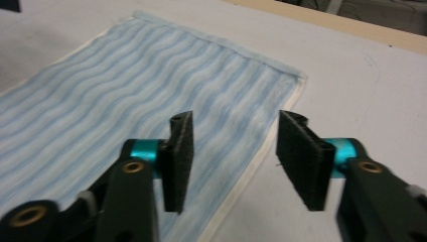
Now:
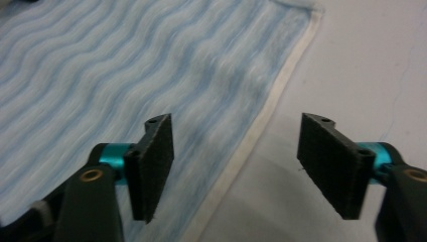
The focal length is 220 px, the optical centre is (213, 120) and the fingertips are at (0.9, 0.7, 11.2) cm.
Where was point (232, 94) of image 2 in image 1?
[240, 135]
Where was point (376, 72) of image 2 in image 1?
[342, 124]
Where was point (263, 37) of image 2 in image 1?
[263, 94]
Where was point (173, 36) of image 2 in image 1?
[198, 89]
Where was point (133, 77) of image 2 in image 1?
[167, 116]
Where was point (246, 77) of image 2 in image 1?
[250, 123]
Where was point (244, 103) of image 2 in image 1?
[248, 141]
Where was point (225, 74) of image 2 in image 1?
[235, 119]
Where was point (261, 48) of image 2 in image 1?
[261, 102]
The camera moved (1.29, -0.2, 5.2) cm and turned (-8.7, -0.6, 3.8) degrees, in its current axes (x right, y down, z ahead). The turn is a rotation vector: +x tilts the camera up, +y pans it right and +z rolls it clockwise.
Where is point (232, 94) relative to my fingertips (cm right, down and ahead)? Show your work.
Match in image 1: (240, 135)
Lens distortion: small
Corrected for the turn = (240, 135) rotated by (8.7, 0.6, -3.8) degrees = (242, 100)
Disparity in x = 242 - 232 = 10 px
Pixels from centre = 242 - 213 = 29 px
Depth = (focal length * move right - pixels from centre * move ahead) / disparity = (220 * 1.29 - 29 * 5.2) / 10 = (283.8 - 150.8) / 10 = 133 / 10 = 13.3 cm
Right of the camera = (x - centre x) * depth / focal length = (232 - 213) * 13.3 / 220 = 1.1 cm
Down from the camera = (y - centre y) * depth / focal length = (94 - 120) * 13.3 / 220 = -1.6 cm
Offset = (right, down, depth) - fingertips = (1.1, -1.6, 13.3) - (0.9, 0.7, 11.2) = (0.2, -2.3, 2.1) cm
Would the fingertips close on that exact spot? no
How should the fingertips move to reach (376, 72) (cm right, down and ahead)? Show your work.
Match in image 1: (342, 124)
Lens distortion: small
Corrected for the turn = (342, 124) rotated by (8.7, 0.6, -3.8) degrees = (346, 82)
Disparity in x = 346 - 376 = -30 px
Pixels from centre = 346 - 213 = 133 px
Depth = (focal length * move right - pixels from centre * move ahead) / disparity = (220 * 1.29 - 133 * 5.2) / (-30) = (283.8 - 691.6) / (-30) = -407.8 / (-30) = 13.6 cm
Right of the camera = (x - centre x) * depth / focal length = (376 - 213) * 13.6 / 220 = 10.1 cm
Down from the camera = (y - centre y) * depth / focal length = (72 - 120) * 13.6 / 220 = -3.0 cm
Offset = (right, down, depth) - fingertips = (10.1, -3.0, 13.6) - (0.9, 0.7, 11.2) = (9.2, -3.7, 2.4) cm
Would the fingertips close on that exact spot? no
